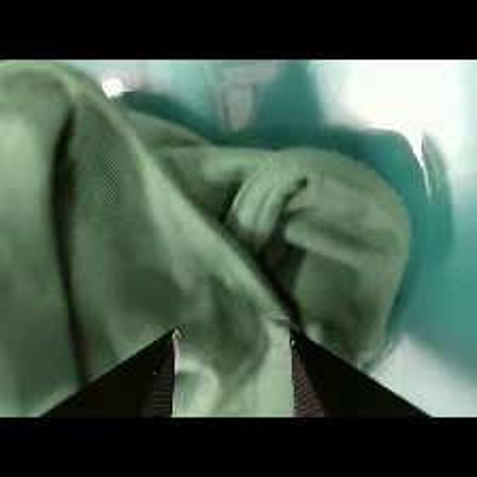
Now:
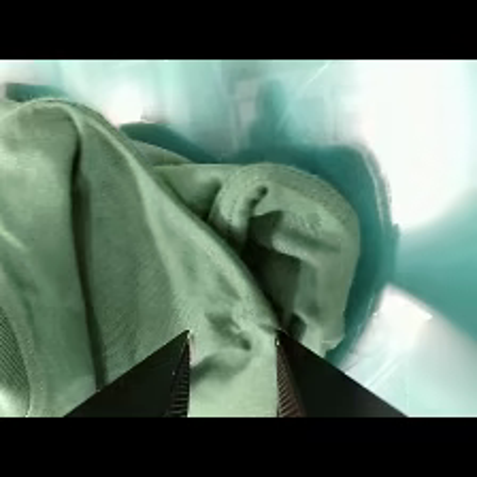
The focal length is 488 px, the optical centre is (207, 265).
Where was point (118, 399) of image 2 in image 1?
on the gripper
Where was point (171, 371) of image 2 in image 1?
on the gripper
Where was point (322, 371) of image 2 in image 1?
on the gripper
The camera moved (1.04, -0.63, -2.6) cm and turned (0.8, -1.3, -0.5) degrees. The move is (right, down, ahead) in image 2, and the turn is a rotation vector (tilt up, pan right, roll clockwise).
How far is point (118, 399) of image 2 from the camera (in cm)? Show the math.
Match in image 1: it moves with the camera, so can't triangulate
Depth by eye ~ 11.6 cm
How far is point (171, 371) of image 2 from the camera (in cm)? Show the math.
Match in image 1: it moves with the camera, so can't triangulate
Depth by eye ~ 13.3 cm
